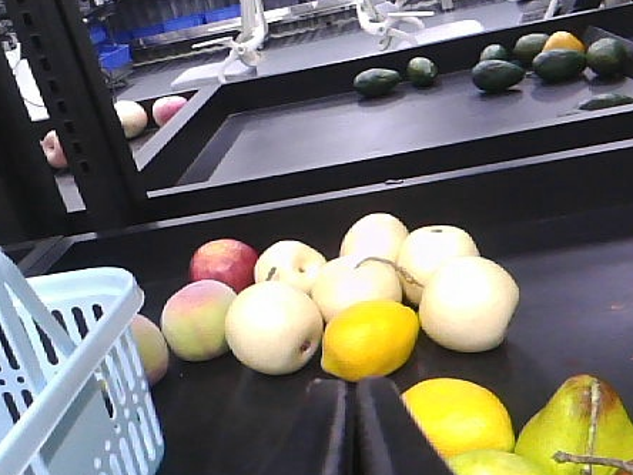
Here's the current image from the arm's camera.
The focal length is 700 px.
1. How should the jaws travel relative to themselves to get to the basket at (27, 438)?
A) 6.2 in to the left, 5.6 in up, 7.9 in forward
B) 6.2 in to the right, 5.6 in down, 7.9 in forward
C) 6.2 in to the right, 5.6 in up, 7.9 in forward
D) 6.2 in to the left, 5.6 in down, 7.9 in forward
D)
